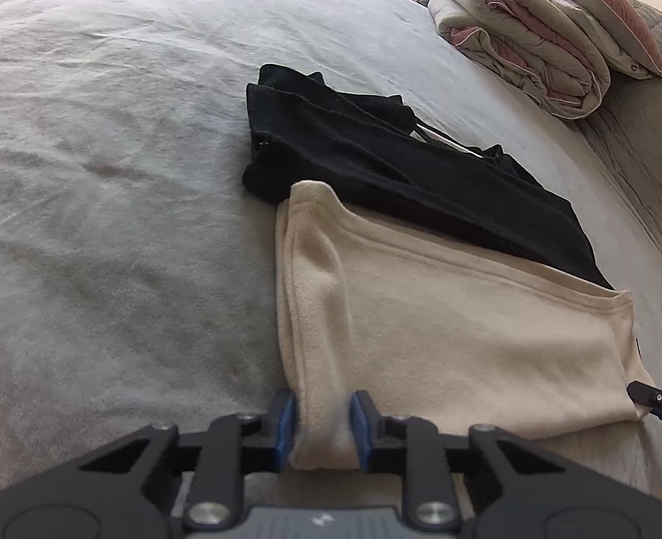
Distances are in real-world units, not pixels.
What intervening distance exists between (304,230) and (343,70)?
280 millimetres

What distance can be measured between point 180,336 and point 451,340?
0.436 feet

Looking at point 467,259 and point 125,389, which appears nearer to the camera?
point 125,389

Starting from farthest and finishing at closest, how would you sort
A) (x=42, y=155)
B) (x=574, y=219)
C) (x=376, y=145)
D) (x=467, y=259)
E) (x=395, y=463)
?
1. (x=574, y=219)
2. (x=376, y=145)
3. (x=467, y=259)
4. (x=42, y=155)
5. (x=395, y=463)

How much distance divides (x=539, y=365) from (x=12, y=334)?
27.6cm

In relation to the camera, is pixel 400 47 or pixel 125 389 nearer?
pixel 125 389

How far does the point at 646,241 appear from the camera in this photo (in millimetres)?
623

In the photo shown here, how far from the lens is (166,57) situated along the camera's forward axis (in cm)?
26.4

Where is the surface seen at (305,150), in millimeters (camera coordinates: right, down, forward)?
(-15, -72, 224)

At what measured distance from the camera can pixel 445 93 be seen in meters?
0.494

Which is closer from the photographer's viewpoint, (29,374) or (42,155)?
(29,374)

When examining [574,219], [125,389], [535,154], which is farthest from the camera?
[535,154]

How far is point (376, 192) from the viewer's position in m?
0.232

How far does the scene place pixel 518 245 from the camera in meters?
0.281

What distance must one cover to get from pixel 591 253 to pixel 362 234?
0.324 m

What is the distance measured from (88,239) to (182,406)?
0.288ft

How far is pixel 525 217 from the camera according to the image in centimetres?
33.5

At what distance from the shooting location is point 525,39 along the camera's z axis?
762 millimetres

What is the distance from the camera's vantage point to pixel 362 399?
12.9cm

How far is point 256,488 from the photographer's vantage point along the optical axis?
122 mm

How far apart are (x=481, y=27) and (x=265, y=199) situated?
90.2 centimetres

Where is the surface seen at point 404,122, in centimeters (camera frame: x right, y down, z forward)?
(6.8, -13.7, 33.6)

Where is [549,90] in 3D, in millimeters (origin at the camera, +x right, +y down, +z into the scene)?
(593, -502, 856)
